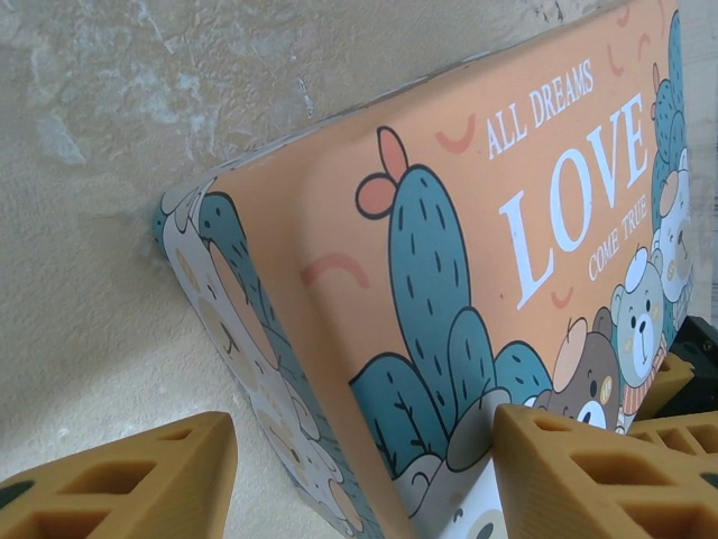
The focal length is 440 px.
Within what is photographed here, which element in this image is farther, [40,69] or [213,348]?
[213,348]

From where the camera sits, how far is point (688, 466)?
0.208 feet

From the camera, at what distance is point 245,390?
13.5 centimetres

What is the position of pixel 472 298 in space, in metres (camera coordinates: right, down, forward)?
(0.023, 0.006, 0.084)

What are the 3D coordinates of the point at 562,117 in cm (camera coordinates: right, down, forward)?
(4.8, -3.5, 10.0)

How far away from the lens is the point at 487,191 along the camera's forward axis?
8.5 cm

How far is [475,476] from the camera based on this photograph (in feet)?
0.29

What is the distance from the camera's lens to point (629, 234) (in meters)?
0.13

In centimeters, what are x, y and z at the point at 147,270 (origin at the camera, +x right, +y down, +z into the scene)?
(-5.4, 0.1, 11.4)

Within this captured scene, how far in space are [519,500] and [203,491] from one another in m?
0.06

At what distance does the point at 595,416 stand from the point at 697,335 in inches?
4.21

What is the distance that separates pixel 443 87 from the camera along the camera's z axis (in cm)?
7.9

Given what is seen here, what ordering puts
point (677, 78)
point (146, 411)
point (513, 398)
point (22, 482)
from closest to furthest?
point (22, 482) → point (513, 398) → point (146, 411) → point (677, 78)

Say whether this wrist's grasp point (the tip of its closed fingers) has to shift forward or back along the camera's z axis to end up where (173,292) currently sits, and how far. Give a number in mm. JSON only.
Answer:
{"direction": "forward", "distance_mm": 25}

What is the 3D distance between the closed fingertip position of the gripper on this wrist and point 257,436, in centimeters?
5.9

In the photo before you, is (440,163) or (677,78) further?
(677,78)

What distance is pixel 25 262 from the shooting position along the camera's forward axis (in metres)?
0.10

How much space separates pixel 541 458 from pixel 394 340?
2.9 centimetres

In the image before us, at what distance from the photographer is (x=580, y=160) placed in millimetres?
108

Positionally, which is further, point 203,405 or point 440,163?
point 203,405

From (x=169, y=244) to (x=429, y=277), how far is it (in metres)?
0.07

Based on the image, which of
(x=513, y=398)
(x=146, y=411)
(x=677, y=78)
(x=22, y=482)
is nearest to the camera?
(x=22, y=482)

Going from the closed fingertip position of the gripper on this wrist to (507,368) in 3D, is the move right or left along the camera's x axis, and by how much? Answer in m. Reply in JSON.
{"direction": "right", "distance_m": 0.032}

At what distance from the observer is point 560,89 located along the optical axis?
0.10m

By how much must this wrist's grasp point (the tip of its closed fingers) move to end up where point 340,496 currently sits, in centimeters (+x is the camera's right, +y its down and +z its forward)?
(-0.4, 2.0, 0.8)

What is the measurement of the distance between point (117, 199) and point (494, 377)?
0.10m

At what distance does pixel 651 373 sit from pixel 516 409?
10.6 centimetres
